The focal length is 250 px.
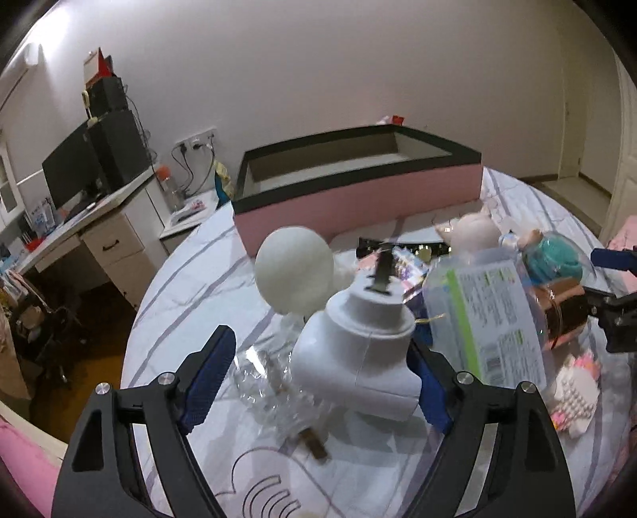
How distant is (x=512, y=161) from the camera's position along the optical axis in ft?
5.03

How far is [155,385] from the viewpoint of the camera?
6.2 cm

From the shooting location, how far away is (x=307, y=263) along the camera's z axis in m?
0.13

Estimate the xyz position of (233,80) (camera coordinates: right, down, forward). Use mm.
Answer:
(-406, -933, 958)

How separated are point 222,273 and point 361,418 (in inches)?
6.77

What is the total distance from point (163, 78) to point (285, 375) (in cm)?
146.8

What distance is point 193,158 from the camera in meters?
1.15

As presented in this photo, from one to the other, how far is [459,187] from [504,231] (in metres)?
0.07

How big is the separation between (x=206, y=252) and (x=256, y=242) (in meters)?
0.07

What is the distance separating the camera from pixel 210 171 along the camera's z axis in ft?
3.99

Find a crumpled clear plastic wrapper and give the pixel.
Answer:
[275, 383]

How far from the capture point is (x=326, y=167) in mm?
394

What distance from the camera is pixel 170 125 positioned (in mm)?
1011

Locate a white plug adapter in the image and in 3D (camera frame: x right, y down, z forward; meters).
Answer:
(358,359), at (0.015, 0.033, 0.077)

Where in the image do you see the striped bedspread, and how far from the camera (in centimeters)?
(191, 287), 21.0 centimeters

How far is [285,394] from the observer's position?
0.399ft

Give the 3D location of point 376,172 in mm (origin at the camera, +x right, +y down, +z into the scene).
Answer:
(58, -82, 208)

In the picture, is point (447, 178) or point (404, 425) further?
point (447, 178)

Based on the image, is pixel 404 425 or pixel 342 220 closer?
pixel 404 425

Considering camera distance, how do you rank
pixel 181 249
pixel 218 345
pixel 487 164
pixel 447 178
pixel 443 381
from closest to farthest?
pixel 443 381 → pixel 218 345 → pixel 447 178 → pixel 181 249 → pixel 487 164
